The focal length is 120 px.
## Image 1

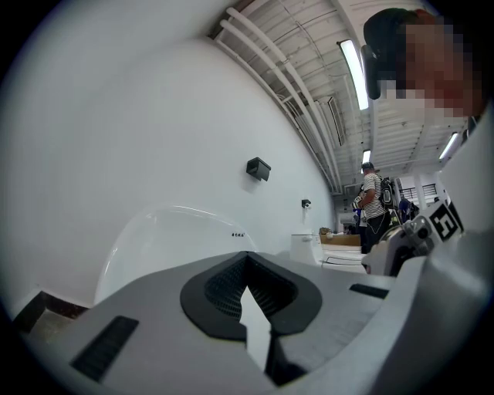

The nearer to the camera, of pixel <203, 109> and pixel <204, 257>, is pixel <204, 257>.
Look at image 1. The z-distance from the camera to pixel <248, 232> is 30.1 inches.
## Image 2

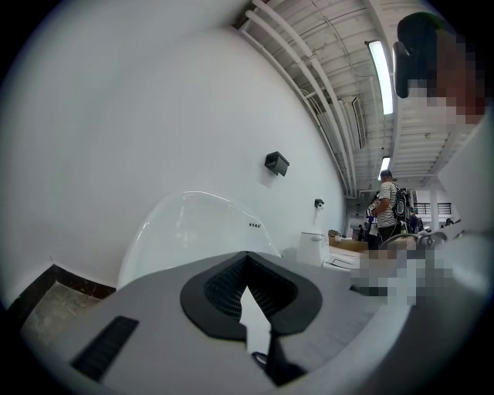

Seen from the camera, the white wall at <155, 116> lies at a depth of 16.0 inches.
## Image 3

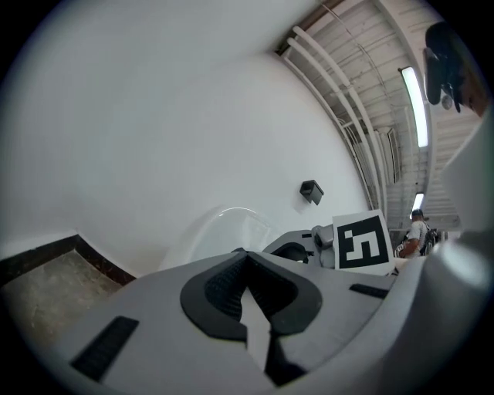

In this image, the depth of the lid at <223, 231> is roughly 11.2 inches.
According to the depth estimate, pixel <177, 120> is 19.2 inches from the camera.
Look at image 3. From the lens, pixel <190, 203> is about 19.6 inches away.
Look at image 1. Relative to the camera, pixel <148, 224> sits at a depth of 8.0 inches.
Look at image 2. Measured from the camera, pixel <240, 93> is 28.9 inches away.
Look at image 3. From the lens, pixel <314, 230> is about 6.7 inches away.
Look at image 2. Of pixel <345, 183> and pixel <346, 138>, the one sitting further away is pixel <345, 183>.
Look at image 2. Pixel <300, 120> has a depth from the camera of 52.5 inches.
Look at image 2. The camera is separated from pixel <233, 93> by 27.3 inches.
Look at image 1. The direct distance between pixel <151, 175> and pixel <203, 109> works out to 22.8 inches.
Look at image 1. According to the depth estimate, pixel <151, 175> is 16.9 inches from the camera.
